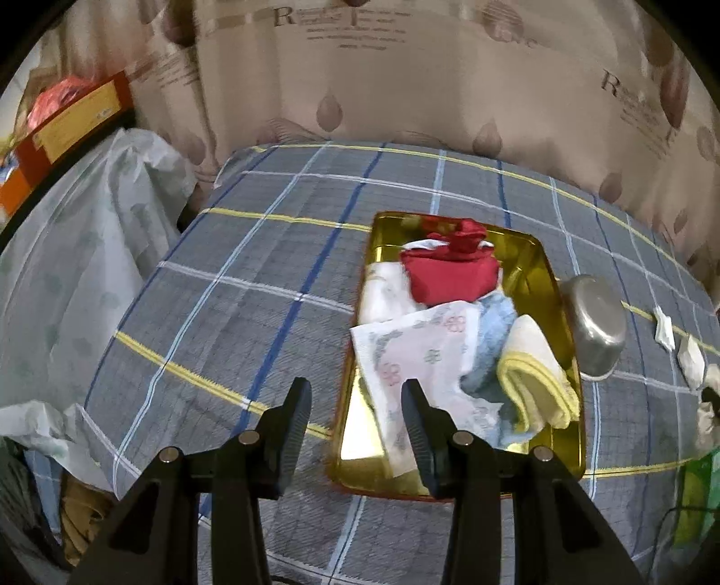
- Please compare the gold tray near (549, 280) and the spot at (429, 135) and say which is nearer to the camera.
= gold tray near (549, 280)
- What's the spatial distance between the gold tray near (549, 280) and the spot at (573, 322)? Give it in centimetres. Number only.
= 4.8
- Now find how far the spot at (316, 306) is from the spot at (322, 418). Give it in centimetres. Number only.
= 10.2
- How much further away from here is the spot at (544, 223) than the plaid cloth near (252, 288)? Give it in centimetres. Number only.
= 5.2
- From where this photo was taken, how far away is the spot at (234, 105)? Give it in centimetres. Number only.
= 37.0
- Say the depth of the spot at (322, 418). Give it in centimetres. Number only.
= 19.6
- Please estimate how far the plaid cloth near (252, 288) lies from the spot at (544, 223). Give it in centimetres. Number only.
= 39.9
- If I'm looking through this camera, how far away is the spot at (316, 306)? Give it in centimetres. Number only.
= 25.2
